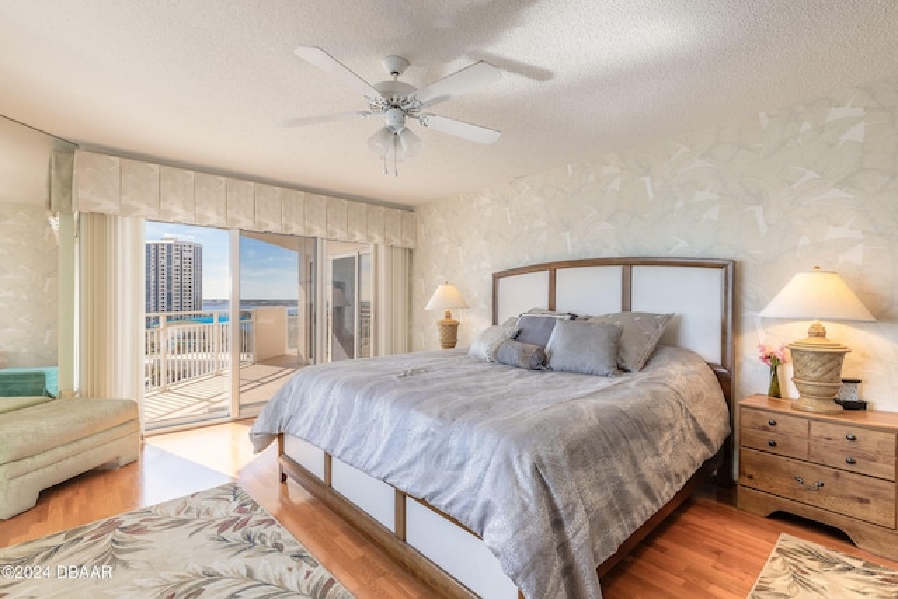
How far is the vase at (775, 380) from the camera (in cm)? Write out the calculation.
Opposite edges: (773, 367), (775, 397)
Real span ≈ 19.3 cm
Span in pixels = √((775 − 773)² + (397 − 367)²) = 30 px
Focal length ≈ 410 px
Distance from the camera = focal length × real span / span in pixels = 410 × 19.3 / 30 = 263.8 cm
